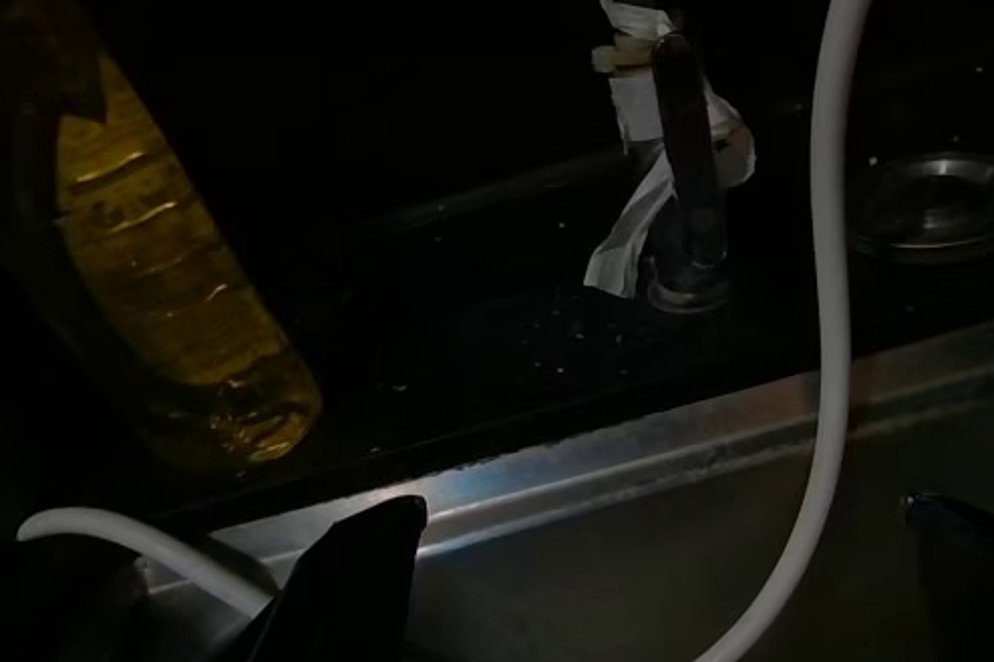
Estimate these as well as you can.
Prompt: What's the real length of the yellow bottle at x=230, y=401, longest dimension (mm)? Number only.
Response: 140

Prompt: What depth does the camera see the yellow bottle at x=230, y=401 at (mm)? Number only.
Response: 337

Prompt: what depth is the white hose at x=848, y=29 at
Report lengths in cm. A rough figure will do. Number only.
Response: 22

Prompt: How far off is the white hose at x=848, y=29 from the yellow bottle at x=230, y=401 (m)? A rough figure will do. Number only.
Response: 0.27

